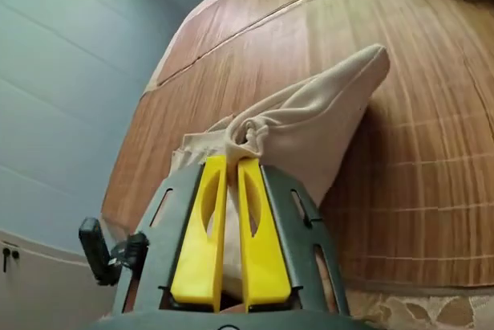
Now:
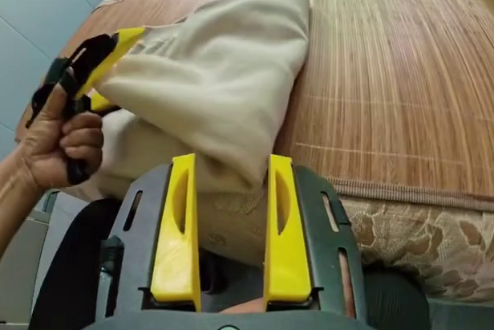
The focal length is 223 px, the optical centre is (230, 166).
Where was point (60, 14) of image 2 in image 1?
[113, 94]
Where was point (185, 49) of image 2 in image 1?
hidden
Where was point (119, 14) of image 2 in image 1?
[164, 103]
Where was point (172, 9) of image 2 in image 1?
[205, 106]
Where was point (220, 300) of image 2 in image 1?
out of view
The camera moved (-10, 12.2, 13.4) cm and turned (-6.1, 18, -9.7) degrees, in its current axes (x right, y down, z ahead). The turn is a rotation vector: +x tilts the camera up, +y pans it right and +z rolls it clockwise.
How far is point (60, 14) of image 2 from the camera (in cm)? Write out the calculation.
Same point in image 1: (113, 94)
Lens distortion: too large to triangulate
Depth by eye ≈ 108.6 cm
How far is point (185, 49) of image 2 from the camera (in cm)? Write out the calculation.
Same point in image 1: hidden, so can't triangulate
Depth by eye ≈ 30.5 cm
